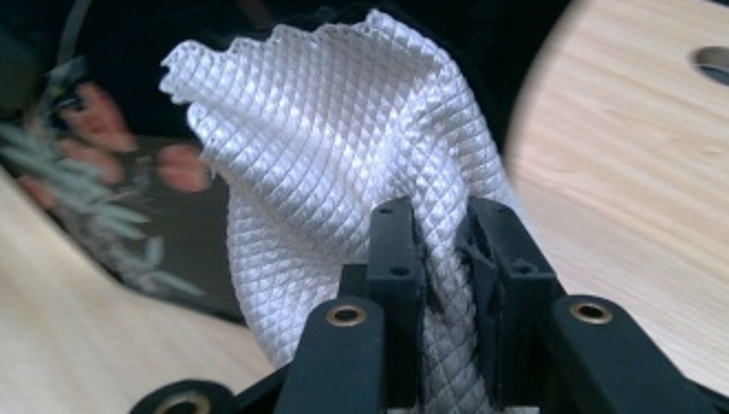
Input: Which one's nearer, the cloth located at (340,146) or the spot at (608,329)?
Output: The spot at (608,329)
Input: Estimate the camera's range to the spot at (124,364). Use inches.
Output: 7.6 in
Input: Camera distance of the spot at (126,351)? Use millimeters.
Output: 195 mm
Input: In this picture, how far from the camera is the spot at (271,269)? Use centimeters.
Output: 12.6 cm
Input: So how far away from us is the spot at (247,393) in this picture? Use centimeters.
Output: 6.8 cm
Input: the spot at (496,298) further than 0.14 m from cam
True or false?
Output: False
